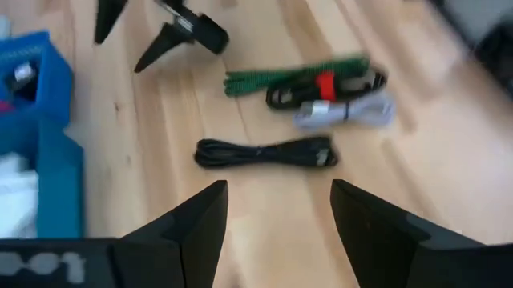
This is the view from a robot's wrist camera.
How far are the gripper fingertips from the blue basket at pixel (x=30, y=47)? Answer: about 15.2 inches
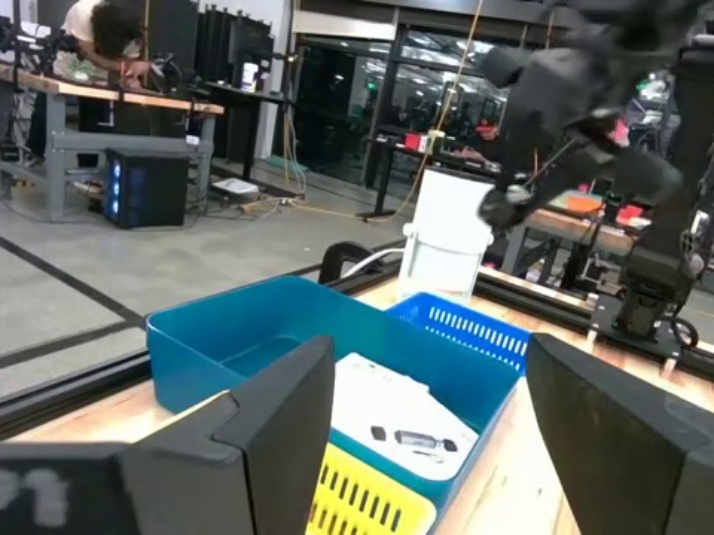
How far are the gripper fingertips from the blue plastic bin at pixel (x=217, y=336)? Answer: about 14.3 inches
